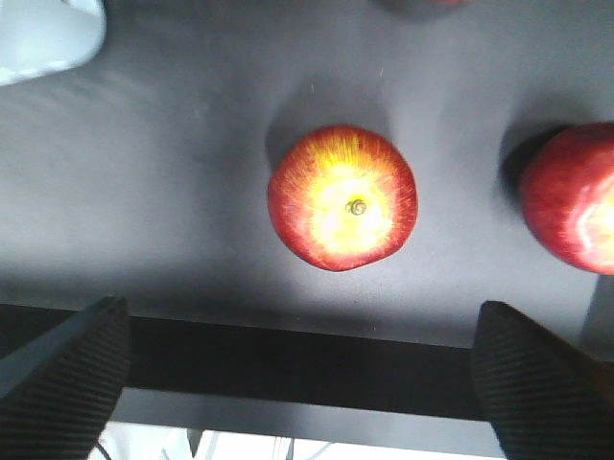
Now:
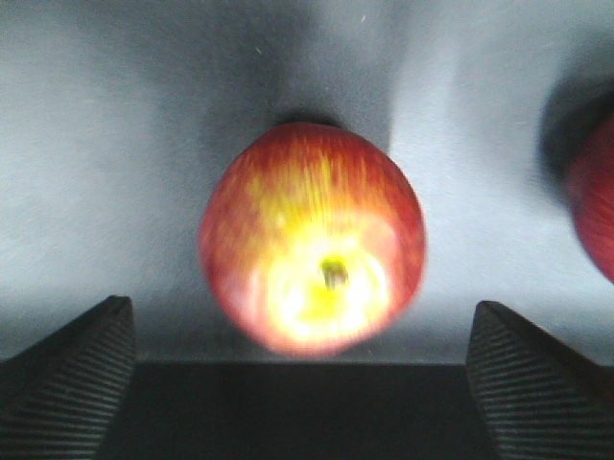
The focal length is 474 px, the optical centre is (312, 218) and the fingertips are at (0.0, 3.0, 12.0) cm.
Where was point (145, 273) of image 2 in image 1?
[210, 244]
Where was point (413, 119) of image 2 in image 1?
[411, 140]
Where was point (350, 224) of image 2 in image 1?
[369, 172]
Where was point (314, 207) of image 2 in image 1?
[348, 158]
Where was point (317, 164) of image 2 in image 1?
[350, 136]
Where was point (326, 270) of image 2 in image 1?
[353, 202]
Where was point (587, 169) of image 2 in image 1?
[531, 170]
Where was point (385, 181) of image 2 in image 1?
[391, 152]
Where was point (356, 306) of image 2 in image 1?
[370, 230]
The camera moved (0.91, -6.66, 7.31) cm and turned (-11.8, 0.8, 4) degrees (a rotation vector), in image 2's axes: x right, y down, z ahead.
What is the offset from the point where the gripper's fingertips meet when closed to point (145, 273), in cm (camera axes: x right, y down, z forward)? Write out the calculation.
Match in image 1: (210, 244)
Lens distortion: small
Corrected for the turn = (210, 244) rotated by (11.8, -0.8, -4) degrees = (201, 153)
Shift in y = 153 - 273 = -120 px
Pixels from centre = 153 - 218 = -65 px
Depth = (focal length * move down - pixels from centre * move ahead) / shift = (474 * (-6.66) - (-65) * 7.31) / (-120) = (-3156.84 - (-475.15)) / (-120) = -2681.69 / (-120) = 22.3 cm
Right of the camera = (x - centre x) * depth / focal length = (145 - 312) * 22.3 / 474 = -7.9 cm
Down from the camera = (y - centre y) * depth / focal length = (273 - 218) * 22.3 / 474 = 2.6 cm
Offset = (right, down, depth) - fingertips = (-7.9, 2.6, 22.3) - (0.0, 3.0, 12.0) = (-7.9, -0.4, 10.3) cm
Between the fingers? no
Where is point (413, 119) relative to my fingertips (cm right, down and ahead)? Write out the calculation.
Match in image 1: (411, 140)
Lens distortion: small
Corrected for the turn = (411, 140) rotated by (11.8, -0.8, -4) degrees = (400, 28)
Shift in y = 28 - 119 = -91 px
Pixels from centre = 28 - 218 = -190 px
Depth = (focal length * move down - pixels from centre * move ahead) / shift = (474 * (-6.66) - (-190) * 7.31) / (-91) = (-3156.84 - (-1388.9)) / (-91) = -1767.94 / (-91) = 19.4 cm
Right of the camera = (x - centre x) * depth / focal length = (413 - 312) * 19.4 / 474 = 4.1 cm
Down from the camera = (y - centre y) * depth / focal length = (119 - 218) * 19.4 / 474 = -4.1 cm
Offset = (right, down, depth) - fingertips = (4.1, -4.1, 19.4) - (0.0, 3.0, 12.0) = (4.1, -7.1, 7.4) cm
Between the fingers? no
